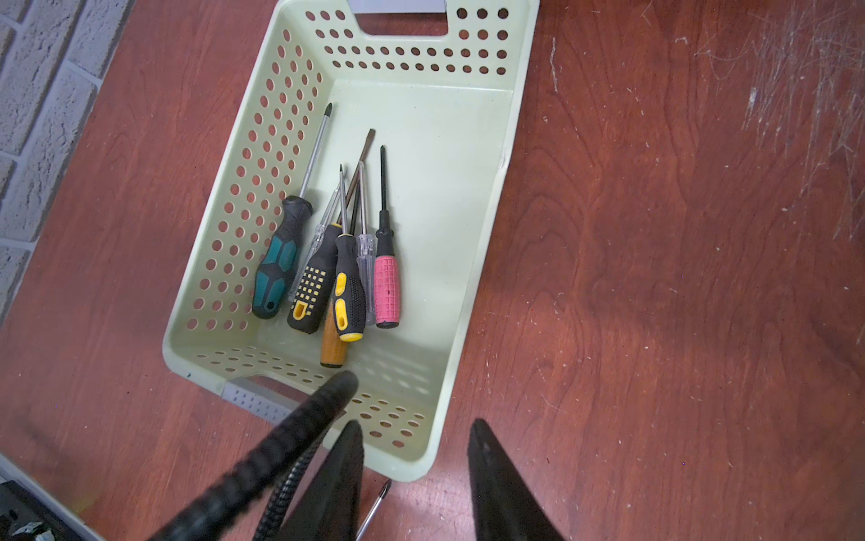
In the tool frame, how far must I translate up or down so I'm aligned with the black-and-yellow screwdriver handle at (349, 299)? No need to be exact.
42 mm down
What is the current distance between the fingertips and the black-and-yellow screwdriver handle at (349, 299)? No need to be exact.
Around 161 mm
